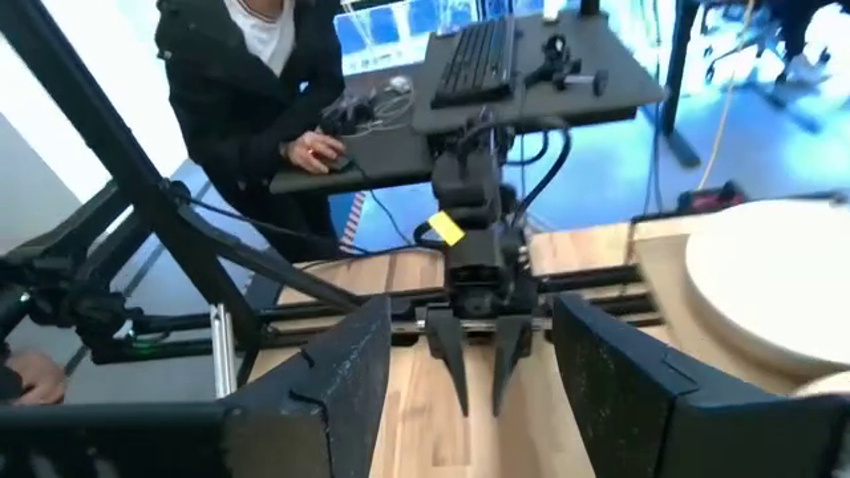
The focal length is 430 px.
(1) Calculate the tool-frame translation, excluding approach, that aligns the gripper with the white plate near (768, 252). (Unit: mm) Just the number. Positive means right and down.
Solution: 291, 91
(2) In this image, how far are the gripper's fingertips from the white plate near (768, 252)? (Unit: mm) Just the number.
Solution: 402
